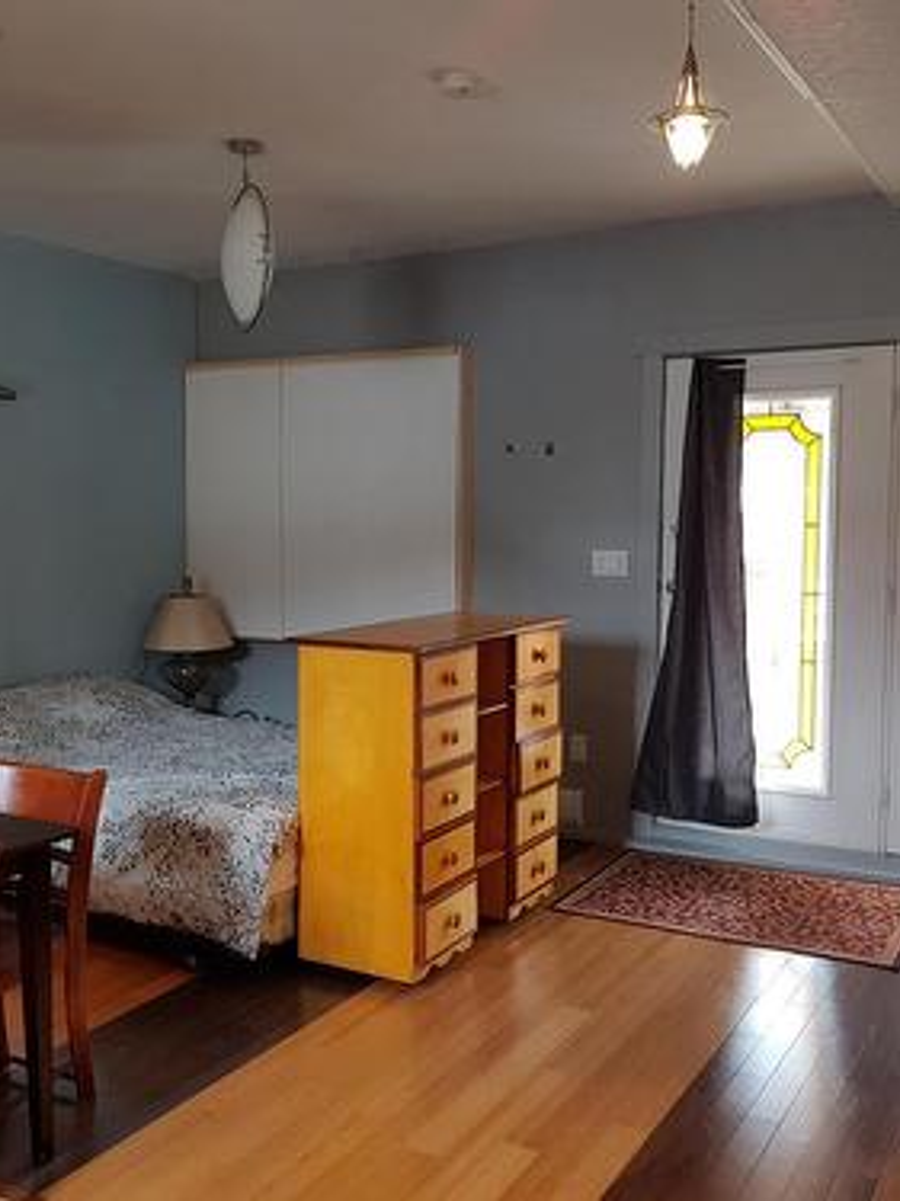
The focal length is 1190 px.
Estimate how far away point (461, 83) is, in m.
3.273
